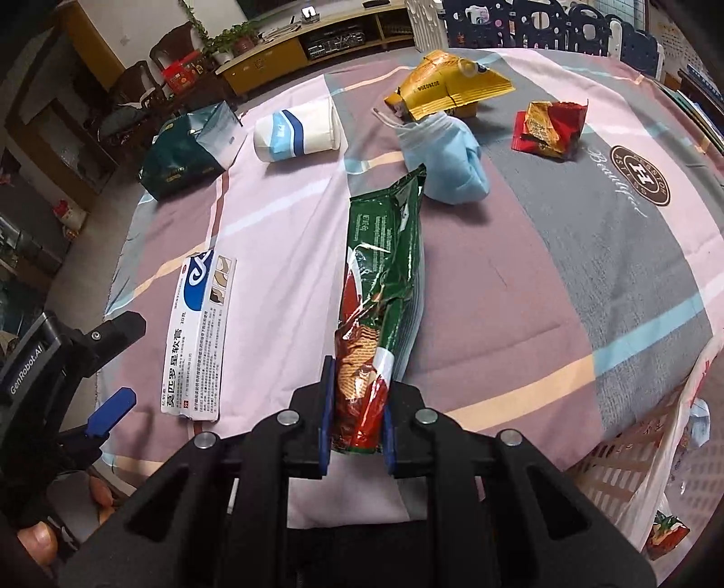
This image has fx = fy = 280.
Could you check if the crumpled green-and-red snack wrapper at pixel (383,289) is closer to the camera than 0.2 m? Write 1 for yes and 0 for no. 1
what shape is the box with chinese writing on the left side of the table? it's a long, thin rectangle.
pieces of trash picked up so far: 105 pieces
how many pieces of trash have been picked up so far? 105 pieces
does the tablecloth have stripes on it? yes, the tablecloth has stripes.
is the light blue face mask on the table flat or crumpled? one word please crumpled
What distance is the spot at pixel (197,374) from the camera at? 0.162 m, roughly.
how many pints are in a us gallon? there are 8 pints in a us gallon.
